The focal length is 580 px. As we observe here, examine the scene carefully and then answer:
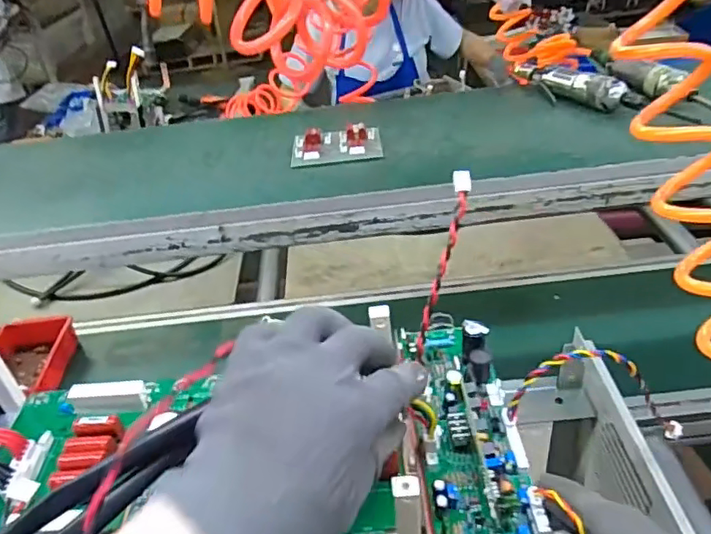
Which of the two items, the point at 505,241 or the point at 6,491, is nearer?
the point at 6,491

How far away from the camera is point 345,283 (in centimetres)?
118.0

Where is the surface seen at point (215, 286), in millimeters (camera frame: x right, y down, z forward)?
(-289, 40, 1193)

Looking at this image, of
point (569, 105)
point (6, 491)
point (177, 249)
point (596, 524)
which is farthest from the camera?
point (569, 105)

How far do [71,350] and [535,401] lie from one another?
84.6 cm

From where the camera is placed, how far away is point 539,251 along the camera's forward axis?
3.896 feet

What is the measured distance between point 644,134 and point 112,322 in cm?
98.7

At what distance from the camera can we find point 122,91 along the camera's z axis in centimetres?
167.3

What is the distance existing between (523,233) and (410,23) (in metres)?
0.66

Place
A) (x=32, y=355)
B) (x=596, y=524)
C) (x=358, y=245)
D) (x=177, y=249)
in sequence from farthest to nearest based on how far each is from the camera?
(x=358, y=245) → (x=32, y=355) → (x=177, y=249) → (x=596, y=524)

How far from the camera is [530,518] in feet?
1.03

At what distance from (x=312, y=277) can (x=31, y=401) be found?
78.4cm

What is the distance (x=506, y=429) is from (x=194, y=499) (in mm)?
202

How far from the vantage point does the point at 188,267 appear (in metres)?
1.24

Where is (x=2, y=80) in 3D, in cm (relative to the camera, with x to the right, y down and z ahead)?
(-133.7, -70.5, 219.7)

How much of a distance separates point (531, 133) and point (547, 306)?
1.452 feet

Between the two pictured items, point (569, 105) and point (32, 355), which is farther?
point (32, 355)

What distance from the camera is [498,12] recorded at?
0.88m

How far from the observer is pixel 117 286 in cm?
121.7

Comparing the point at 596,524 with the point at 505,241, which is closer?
the point at 596,524

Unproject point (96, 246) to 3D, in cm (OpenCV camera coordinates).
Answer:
(-30.1, -2.3, 67.3)

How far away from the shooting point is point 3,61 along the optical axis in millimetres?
2153

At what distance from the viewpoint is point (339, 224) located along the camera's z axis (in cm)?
67.8
